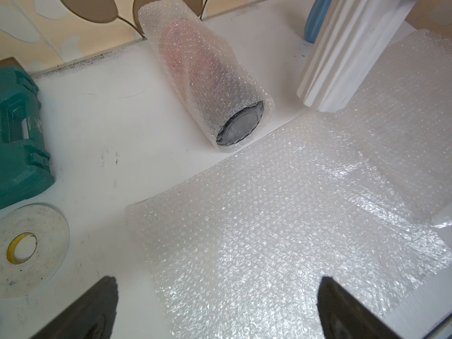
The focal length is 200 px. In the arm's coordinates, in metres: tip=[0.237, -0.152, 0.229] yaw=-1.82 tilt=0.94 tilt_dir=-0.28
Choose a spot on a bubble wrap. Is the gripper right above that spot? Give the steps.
Bubble wrap: pixel (217, 89)
Spot straight below the gripper: (211, 281)
Offset right in the picture ≈ 0.005 m
Offset up in the picture ≈ 0.243 m
Picture right, in the arm's axes = (cos(yaw), sin(yaw)) = (cos(-1.82), sin(-1.82)) = (-0.247, -0.969)
Picture up, in the arm's axes = (-sin(yaw), cos(yaw)) = (0.969, -0.247)
Move = offset right × picture right + offset up × picture up = 0.005 × (-0.247, -0.969) + 0.243 × (0.969, -0.247) = (0.234, -0.065) m
Goal = tip + move = (0.237, -0.152) + (0.234, -0.065) = (0.471, -0.217) m
Distance to move = √(0.234² + (-0.065)²) = 0.243 m
Lined up (within 0.02 m)? 0.243 ≥ 0.02, so no
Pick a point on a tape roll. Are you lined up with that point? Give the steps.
Tape roll: pixel (8, 277)
Spot straight below the gripper: (211, 281)
Offset right in the picture ≈ -0.285 m
Offset up in the picture ≈ 0.006 m
Picture right, in the arm's axes = (cos(yaw), sin(yaw)) = (cos(-1.82), sin(-1.82)) = (-0.247, -0.969)
Picture up, in the arm's axes = (-sin(yaw), cos(yaw)) = (0.969, -0.247)
Move = offset right × picture right + offset up × picture up = -0.285 × (-0.247, -0.969) + 0.006 × (0.969, -0.247) = (0.076, 0.275) m
Goal = tip + move = (0.237, -0.152) + (0.076, 0.275) = (0.313, 0.123) m
Distance to move = √(0.076² + 0.275²) = 0.285 m
Lined up (within 0.02 m)? 0.285 ≥ 0.02, so no
